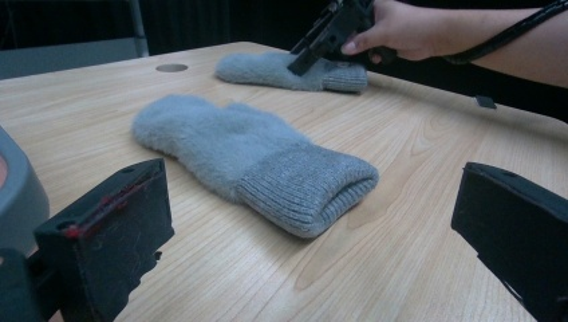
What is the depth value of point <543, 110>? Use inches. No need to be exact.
I'd estimate 17 inches.
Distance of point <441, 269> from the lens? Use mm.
It's roughly 169 millimetres from the lens.
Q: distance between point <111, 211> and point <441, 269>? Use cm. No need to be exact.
Roughly 18 centimetres in a straight line.
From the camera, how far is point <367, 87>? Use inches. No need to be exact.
I'd estimate 18 inches.
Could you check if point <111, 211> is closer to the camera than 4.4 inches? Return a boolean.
true
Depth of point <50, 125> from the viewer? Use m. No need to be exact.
Roughly 0.29 metres.
